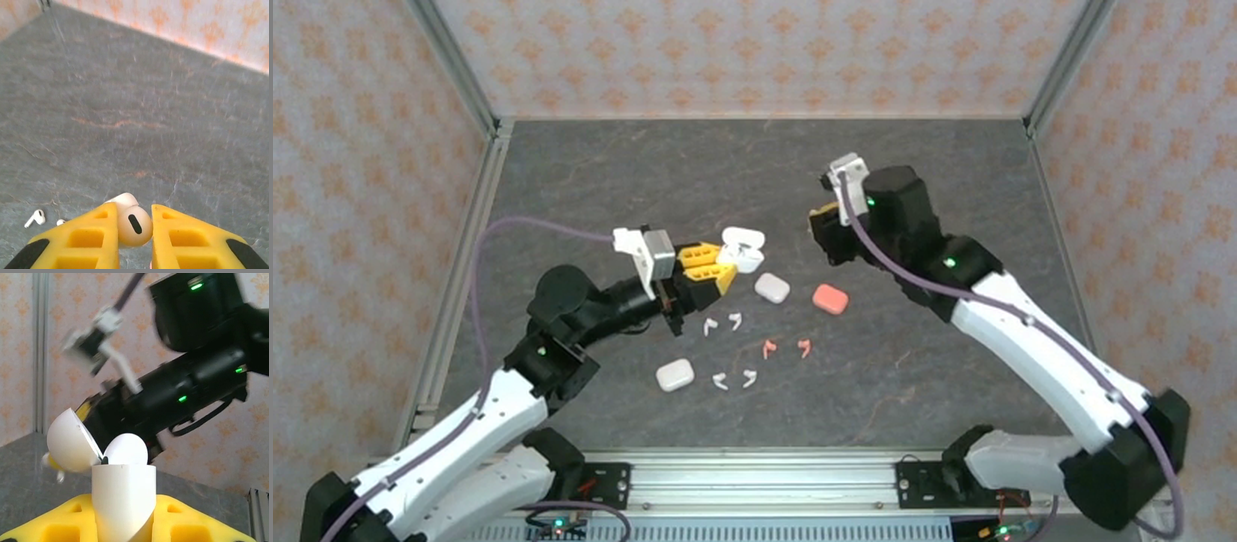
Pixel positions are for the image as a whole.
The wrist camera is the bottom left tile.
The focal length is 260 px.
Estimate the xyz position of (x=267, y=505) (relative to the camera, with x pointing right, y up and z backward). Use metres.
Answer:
(0.339, -0.250, -0.665)

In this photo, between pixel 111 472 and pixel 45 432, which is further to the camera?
pixel 45 432

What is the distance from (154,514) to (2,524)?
0.52 metres

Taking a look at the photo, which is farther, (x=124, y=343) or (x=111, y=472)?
(x=124, y=343)

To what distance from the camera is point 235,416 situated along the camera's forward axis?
704mm

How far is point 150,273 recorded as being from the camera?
69.7cm

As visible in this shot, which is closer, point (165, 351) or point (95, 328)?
point (95, 328)

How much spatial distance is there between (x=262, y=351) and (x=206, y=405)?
66mm

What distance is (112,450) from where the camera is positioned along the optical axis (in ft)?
0.29

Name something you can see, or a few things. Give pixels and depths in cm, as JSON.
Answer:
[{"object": "white charging case", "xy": [124, 510], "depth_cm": 7.2}]

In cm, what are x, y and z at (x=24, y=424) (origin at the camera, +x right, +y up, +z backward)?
(-38.5, -6.0, -88.4)

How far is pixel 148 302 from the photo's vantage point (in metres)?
0.72

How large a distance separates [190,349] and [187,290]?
0.05m

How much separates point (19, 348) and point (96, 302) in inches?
10.95

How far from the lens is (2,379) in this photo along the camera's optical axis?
751 millimetres

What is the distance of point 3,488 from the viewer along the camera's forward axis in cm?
58.0

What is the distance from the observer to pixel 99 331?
0.21m

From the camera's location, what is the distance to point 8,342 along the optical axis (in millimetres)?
746
